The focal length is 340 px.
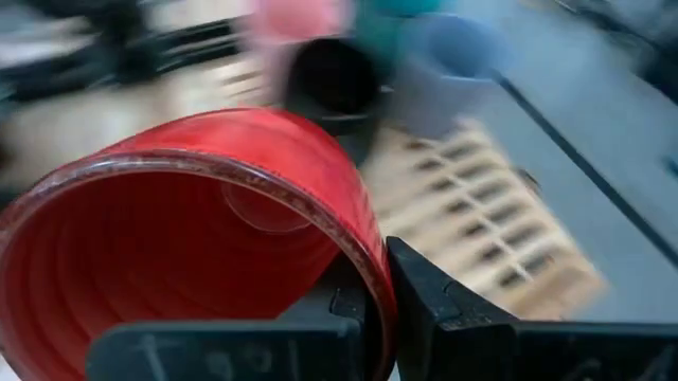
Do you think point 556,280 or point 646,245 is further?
point 646,245

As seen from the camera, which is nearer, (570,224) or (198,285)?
(198,285)

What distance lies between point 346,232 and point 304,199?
0.037 feet

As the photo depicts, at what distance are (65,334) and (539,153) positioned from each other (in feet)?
5.698

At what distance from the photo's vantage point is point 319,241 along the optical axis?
14.8 centimetres

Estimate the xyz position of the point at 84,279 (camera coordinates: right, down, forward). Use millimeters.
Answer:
(-82, 27, 108)

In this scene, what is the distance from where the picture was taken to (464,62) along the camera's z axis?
0.365 metres

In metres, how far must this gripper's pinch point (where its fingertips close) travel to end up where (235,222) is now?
0.073

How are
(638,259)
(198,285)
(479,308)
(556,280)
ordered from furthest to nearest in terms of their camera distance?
(638,259) > (556,280) > (198,285) > (479,308)

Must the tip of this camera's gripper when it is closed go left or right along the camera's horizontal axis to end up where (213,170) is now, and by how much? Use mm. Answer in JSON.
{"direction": "left", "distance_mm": 37}

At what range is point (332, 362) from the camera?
3.9 cm

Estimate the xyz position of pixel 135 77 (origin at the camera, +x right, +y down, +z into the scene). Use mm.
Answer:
(-356, -199, 586)

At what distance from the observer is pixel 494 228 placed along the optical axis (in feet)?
1.131

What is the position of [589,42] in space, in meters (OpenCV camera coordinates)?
(1.454, -0.892, 2.015)

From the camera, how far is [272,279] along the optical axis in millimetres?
146

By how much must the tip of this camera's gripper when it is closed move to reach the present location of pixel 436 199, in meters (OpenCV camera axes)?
(0.085, -0.013, 0.244)

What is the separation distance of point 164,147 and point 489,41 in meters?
0.356

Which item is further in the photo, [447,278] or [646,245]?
[646,245]

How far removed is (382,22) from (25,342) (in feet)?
1.197

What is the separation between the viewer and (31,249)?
0.089 metres

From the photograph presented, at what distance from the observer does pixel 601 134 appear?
1.643m

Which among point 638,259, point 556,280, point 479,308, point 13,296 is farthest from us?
point 638,259

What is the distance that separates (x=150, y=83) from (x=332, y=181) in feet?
2.091

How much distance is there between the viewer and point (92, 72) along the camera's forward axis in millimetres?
572

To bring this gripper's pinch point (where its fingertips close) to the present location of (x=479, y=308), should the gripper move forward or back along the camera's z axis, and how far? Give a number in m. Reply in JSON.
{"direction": "back", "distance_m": 0.047}

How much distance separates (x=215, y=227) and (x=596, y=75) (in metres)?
2.337

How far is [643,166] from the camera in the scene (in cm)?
156.9
